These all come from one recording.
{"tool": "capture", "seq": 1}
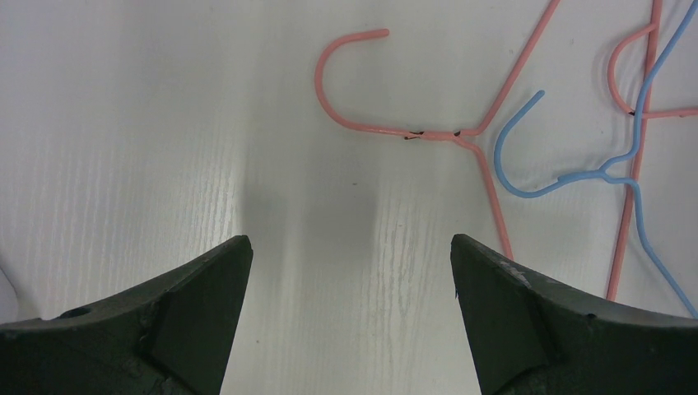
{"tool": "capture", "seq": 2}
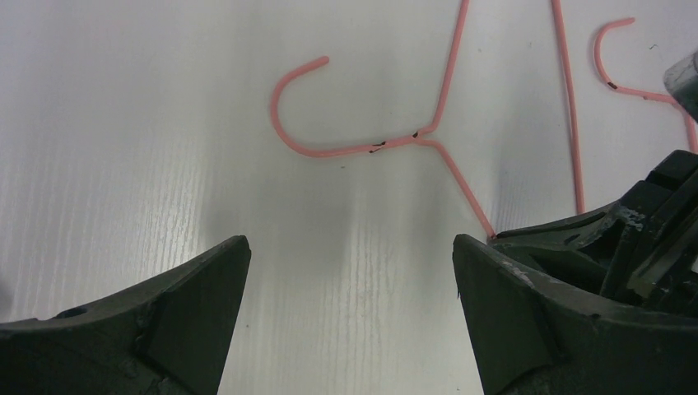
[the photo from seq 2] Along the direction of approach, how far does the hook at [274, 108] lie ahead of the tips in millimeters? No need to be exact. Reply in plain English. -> Counting only the direction the gripper points, the hook at [274, 108] is ahead of the jaw tips by 90 millimetres.
